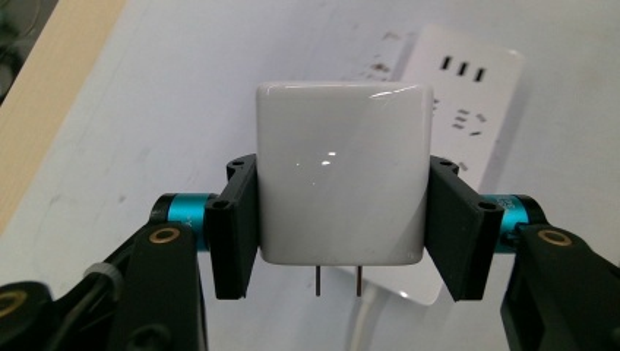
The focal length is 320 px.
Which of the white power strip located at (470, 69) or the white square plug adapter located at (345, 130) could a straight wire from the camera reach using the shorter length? the white square plug adapter
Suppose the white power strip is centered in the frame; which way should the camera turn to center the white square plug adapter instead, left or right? left
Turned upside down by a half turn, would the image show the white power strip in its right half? no
